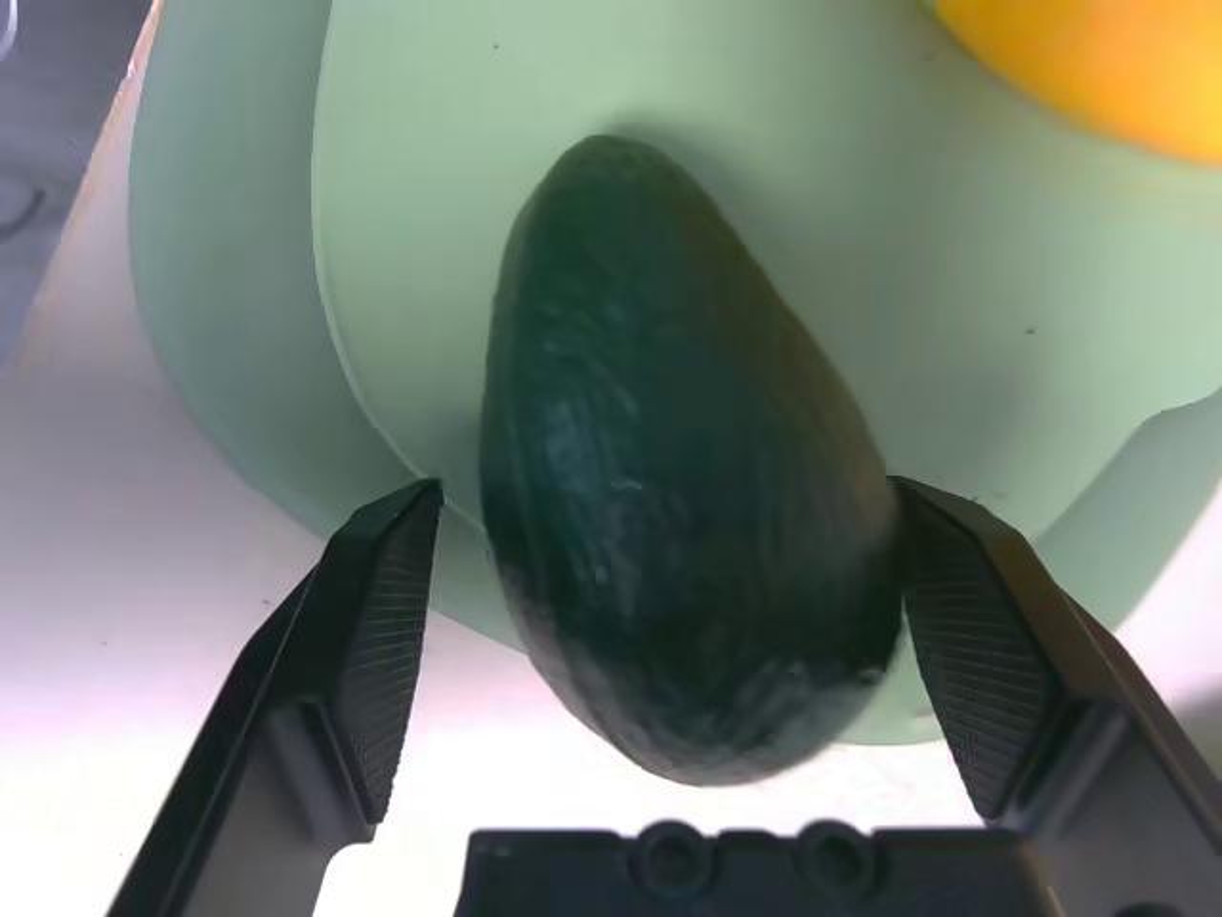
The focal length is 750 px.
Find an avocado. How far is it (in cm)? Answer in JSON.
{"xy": [694, 516], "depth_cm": 9.1}
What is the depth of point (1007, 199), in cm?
13.3
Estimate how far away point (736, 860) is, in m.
0.063
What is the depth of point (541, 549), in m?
0.099
